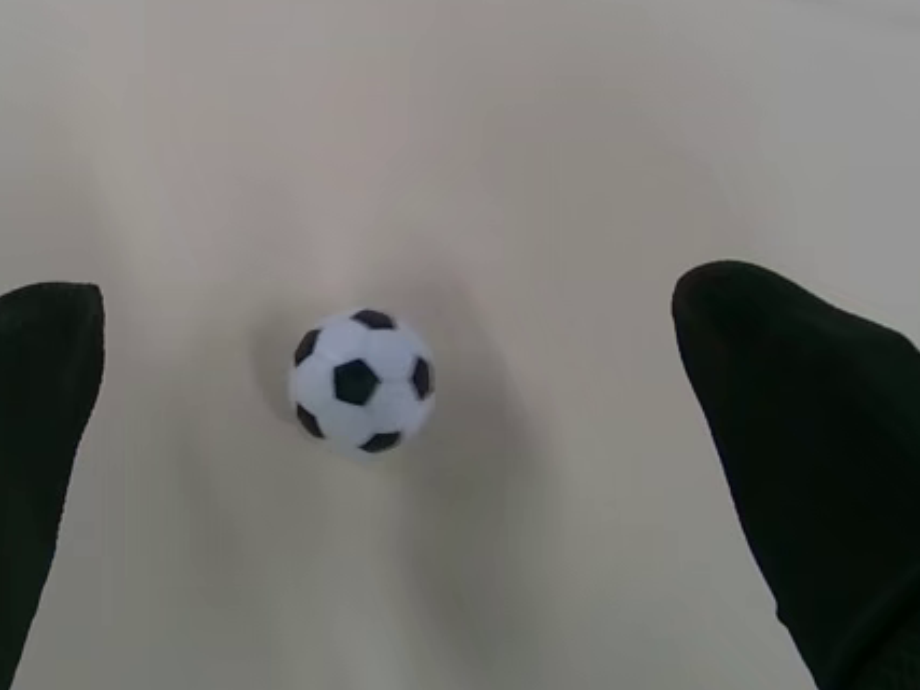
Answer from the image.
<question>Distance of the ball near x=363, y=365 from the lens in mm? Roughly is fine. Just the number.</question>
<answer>133</answer>
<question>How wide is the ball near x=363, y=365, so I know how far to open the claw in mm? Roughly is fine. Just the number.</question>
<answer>23</answer>
